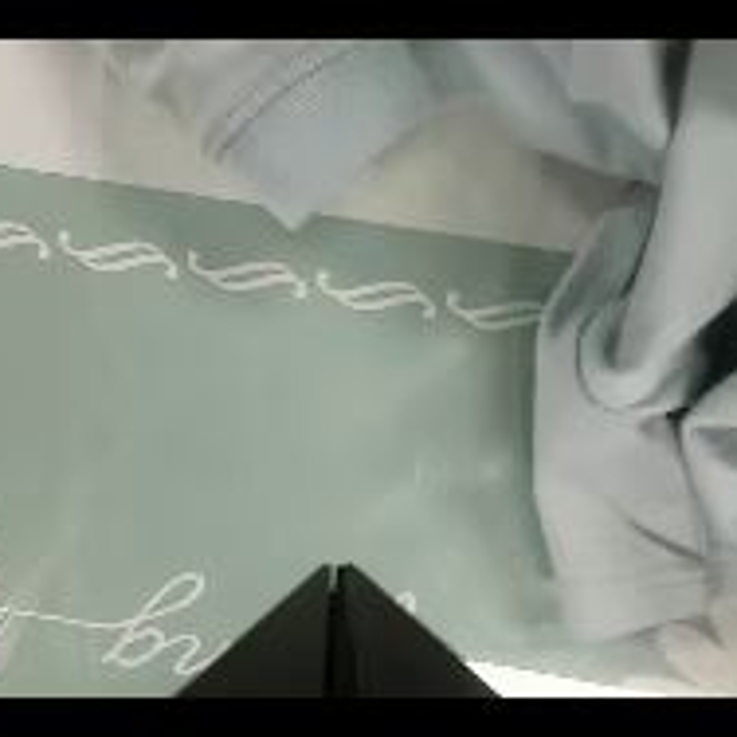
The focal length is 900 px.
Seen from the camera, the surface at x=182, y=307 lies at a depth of 26.7 cm.
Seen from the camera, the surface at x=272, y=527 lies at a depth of 28.6 cm.
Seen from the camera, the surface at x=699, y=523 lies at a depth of 26.0 cm.
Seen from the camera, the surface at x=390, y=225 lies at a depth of 25.9 cm.
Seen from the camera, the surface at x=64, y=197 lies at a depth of 25.8 cm.
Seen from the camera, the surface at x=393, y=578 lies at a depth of 28.8 cm.
